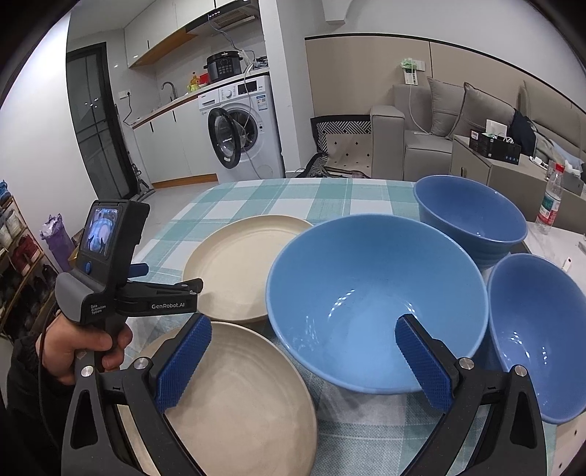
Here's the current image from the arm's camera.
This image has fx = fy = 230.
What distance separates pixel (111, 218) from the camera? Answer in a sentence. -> The estimated depth of pixel (111, 218) from the camera is 14.4 centimetres.
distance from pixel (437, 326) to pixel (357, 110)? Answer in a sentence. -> As the crow flies, pixel (437, 326) to pixel (357, 110) is 196.6 centimetres.
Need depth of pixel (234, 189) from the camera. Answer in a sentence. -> The z-distance from the camera to pixel (234, 189) is 54.4 centimetres.
